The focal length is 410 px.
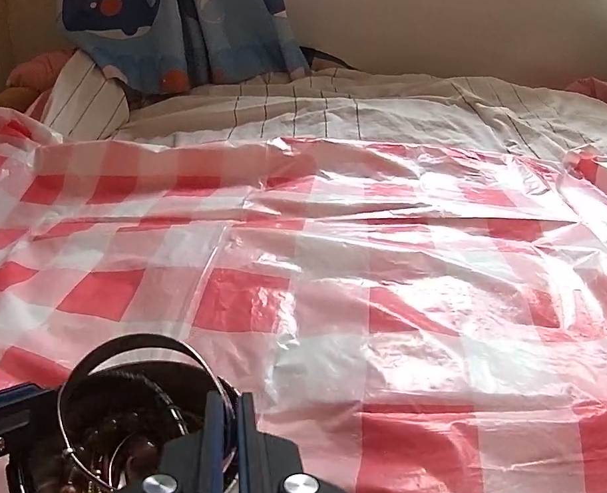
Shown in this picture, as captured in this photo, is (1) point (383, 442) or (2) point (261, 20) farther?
(2) point (261, 20)

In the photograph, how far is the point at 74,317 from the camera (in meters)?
0.257

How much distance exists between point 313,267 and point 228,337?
3.44 inches

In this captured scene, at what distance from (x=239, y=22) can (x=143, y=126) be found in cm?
34.5

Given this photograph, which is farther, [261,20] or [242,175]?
[261,20]

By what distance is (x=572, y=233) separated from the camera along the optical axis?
12.81 inches

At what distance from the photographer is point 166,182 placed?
0.488 metres

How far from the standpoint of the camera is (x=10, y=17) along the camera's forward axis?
34.46 inches

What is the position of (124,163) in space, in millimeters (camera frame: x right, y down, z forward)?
(-228, -115, 495)

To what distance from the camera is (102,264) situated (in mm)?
318

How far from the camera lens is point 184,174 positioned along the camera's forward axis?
48.8cm

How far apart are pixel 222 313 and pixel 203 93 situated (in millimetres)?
679

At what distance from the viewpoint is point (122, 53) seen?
774 millimetres

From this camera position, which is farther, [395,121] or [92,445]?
[395,121]

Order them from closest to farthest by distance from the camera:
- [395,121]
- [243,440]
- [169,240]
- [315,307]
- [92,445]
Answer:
[243,440] < [92,445] < [315,307] < [169,240] < [395,121]

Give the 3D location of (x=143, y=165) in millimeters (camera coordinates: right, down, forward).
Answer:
(-201, -109, 492)

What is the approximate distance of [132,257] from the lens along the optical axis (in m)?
0.323

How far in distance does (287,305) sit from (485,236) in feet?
0.627

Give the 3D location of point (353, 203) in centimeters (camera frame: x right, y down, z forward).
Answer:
(4.9, -4.2, 39.9)

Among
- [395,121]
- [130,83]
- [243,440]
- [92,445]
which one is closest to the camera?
[243,440]

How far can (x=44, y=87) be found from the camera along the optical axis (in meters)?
0.659

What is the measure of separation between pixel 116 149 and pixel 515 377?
1.686 ft

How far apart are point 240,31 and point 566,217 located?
76.9 cm
